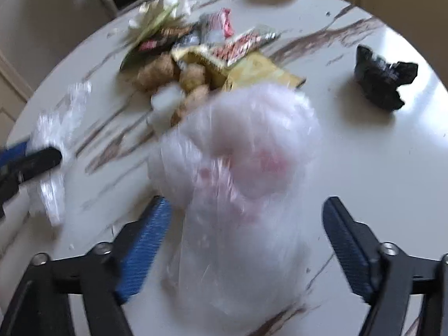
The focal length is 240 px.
**Jaw opening for the white plastic bag at (x=236, y=165)?**
roughly 8.4 cm

